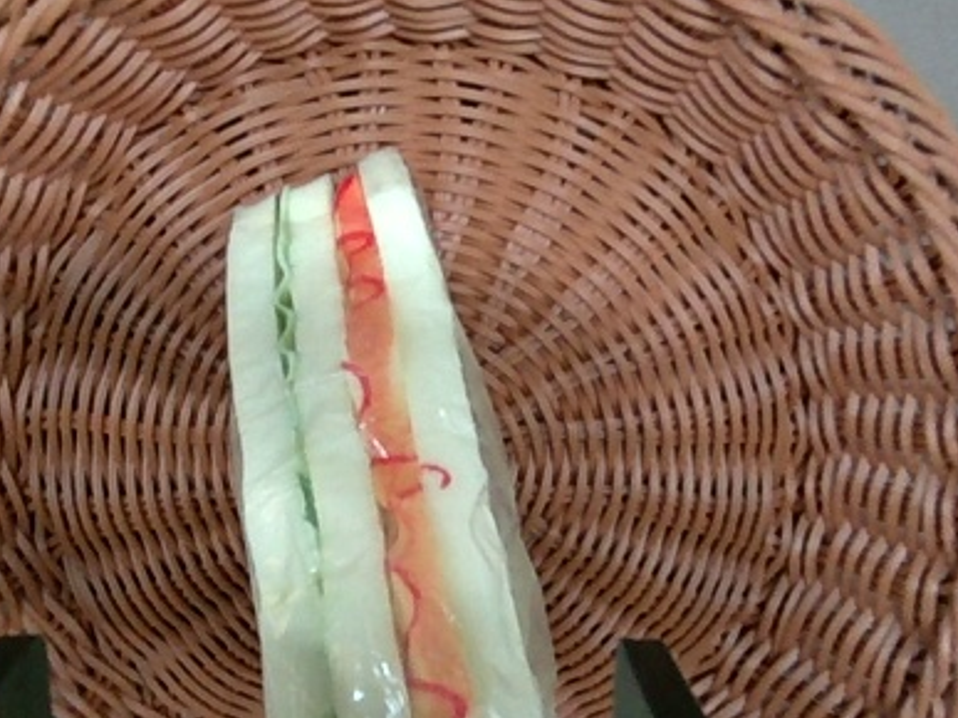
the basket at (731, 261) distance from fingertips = 15.4 centimetres.
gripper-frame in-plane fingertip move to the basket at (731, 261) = Right: 9.8 centimetres, up: 5.9 centimetres.
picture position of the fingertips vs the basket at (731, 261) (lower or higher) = Lower.
